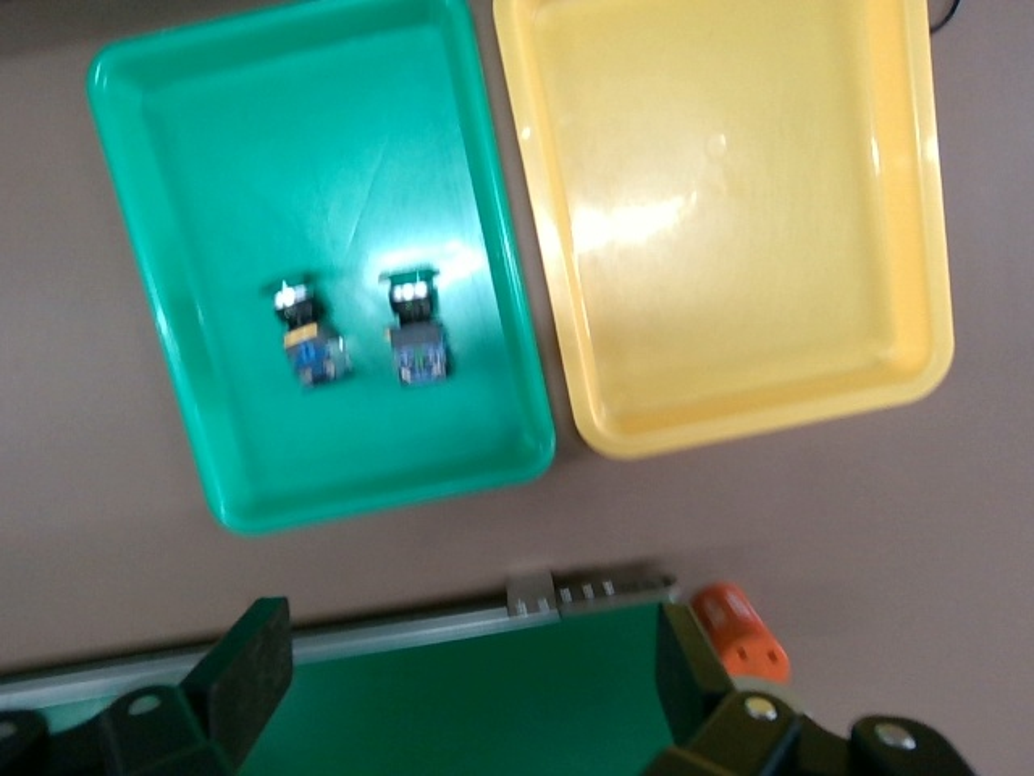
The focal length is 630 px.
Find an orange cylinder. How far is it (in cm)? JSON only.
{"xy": [748, 650], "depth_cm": 40.7}
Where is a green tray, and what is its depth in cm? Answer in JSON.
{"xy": [311, 138], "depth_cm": 42.8}
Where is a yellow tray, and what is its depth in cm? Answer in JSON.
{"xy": [731, 154], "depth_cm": 42.8}
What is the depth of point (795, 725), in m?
0.10
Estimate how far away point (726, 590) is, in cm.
47.0
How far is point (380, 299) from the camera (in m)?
0.45
